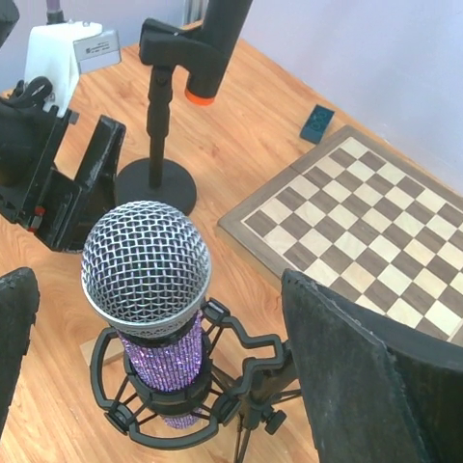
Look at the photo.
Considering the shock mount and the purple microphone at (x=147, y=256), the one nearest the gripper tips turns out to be the purple microphone.
